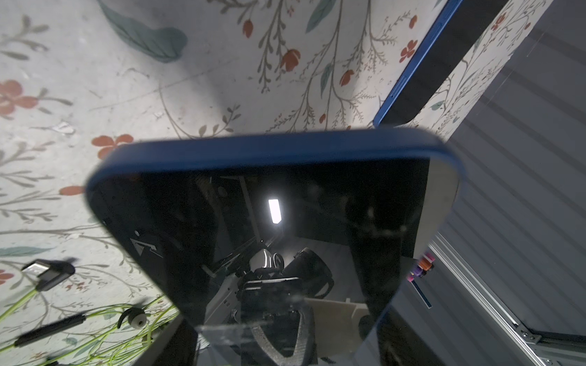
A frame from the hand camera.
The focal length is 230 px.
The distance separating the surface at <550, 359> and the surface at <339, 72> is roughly 33 in.
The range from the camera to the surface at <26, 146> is 3 in.
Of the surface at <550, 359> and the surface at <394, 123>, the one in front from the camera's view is the surface at <394, 123>.
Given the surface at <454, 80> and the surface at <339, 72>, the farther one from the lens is the surface at <454, 80>.
